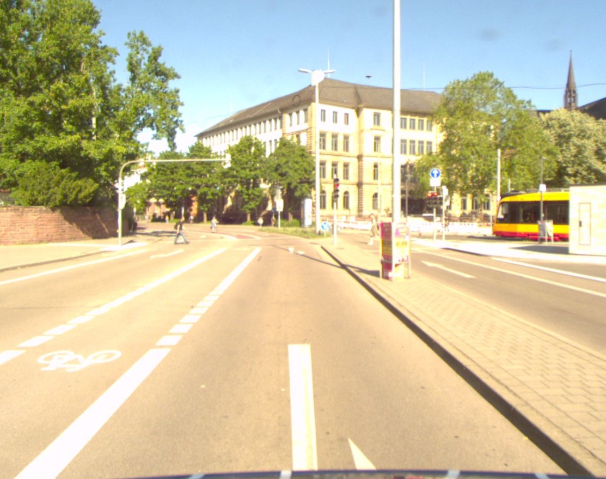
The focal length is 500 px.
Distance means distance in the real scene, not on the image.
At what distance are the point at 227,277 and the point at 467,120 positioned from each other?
5673cm

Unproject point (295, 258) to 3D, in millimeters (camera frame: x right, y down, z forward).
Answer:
(-330, 717, 19763)

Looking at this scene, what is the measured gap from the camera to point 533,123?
205ft

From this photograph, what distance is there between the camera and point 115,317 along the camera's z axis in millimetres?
8727

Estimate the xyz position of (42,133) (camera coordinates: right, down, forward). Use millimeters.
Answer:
(-17064, -6967, 31670)

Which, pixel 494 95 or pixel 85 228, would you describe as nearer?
pixel 85 228

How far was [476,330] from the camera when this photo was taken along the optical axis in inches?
263

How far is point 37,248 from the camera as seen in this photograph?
26480 millimetres

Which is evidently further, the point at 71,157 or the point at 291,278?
the point at 71,157

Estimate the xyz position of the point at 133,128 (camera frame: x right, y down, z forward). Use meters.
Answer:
(-12.25, -8.00, 35.05)

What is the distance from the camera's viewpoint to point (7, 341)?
23.3 ft

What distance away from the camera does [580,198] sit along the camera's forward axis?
66.0 feet

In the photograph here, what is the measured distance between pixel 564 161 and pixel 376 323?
2841 inches

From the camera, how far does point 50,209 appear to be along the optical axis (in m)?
30.5

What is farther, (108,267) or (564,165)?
(564,165)

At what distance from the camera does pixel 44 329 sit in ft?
25.6

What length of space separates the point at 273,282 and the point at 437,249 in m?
14.7

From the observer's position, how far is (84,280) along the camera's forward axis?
46.3 feet

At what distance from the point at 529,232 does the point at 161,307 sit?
1188 inches

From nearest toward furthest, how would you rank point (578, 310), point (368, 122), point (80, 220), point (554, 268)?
point (578, 310)
point (554, 268)
point (80, 220)
point (368, 122)

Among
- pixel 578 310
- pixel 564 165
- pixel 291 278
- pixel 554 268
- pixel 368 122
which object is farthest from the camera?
pixel 368 122

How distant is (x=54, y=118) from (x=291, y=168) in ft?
126

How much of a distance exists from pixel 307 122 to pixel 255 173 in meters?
11.4
